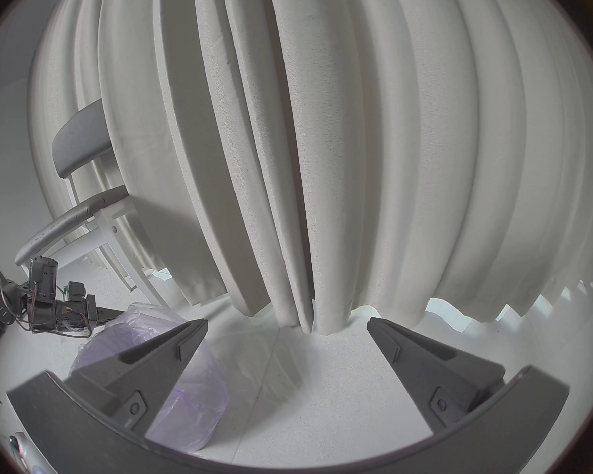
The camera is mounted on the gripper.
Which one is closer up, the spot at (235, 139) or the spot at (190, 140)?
the spot at (235, 139)
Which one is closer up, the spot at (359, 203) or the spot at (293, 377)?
the spot at (359, 203)
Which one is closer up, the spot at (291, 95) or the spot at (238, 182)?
the spot at (291, 95)
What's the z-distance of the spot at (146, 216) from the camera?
0.349 m
